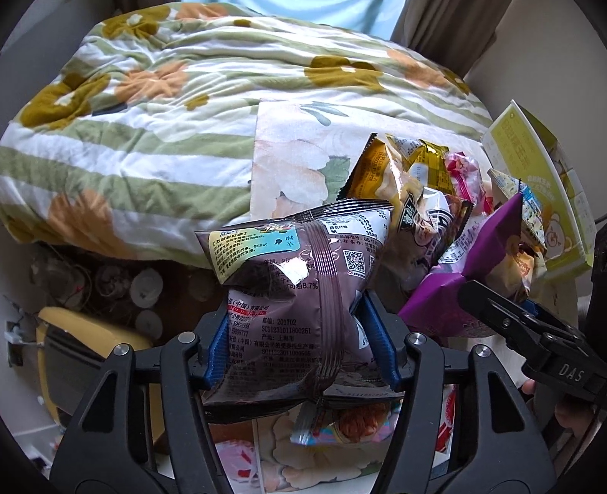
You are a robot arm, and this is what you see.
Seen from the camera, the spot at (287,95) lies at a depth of 53 cm.
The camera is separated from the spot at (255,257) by 9 cm.
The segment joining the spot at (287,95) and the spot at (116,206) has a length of 50 cm.
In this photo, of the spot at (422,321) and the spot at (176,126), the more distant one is the spot at (176,126).
